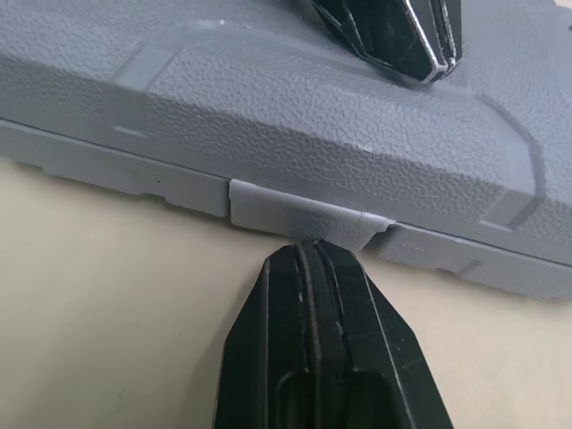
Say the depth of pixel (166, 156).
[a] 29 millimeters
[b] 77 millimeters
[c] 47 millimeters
[b] 77 millimeters
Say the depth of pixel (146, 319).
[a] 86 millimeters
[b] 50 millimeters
[a] 86 millimeters
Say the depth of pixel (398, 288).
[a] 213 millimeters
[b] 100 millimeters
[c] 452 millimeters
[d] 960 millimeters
[b] 100 millimeters
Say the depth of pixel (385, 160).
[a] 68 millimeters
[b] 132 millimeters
[a] 68 millimeters
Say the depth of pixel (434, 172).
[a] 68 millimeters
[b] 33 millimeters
[a] 68 millimeters
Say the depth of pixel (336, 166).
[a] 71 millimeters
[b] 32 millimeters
[a] 71 millimeters
